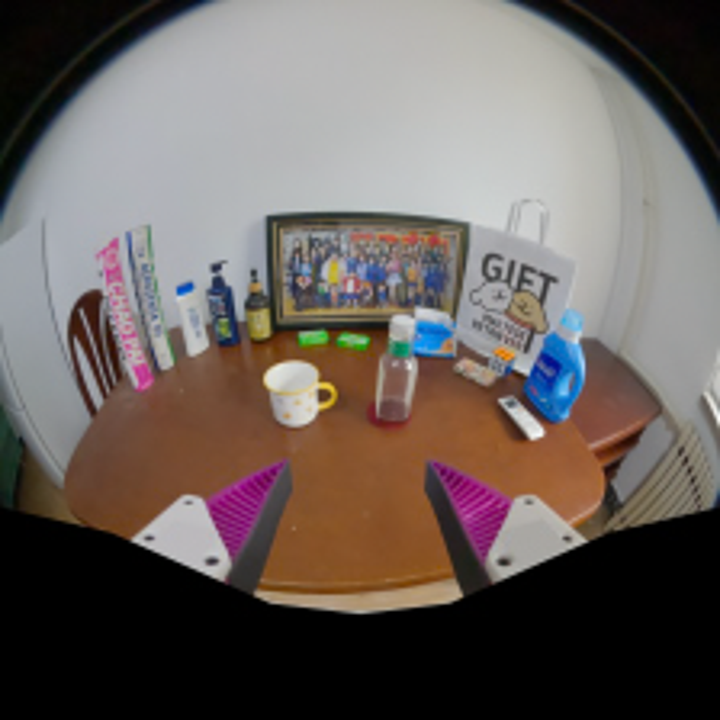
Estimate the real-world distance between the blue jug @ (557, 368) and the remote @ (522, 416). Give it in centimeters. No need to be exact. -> 13 centimeters
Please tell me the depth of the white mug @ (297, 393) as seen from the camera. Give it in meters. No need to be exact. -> 0.46 meters
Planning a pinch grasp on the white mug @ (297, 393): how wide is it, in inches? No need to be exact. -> 5 inches
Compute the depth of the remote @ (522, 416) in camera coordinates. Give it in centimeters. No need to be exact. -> 51 centimeters
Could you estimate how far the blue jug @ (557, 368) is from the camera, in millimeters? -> 496 millimeters
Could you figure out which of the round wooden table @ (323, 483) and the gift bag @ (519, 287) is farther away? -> the gift bag
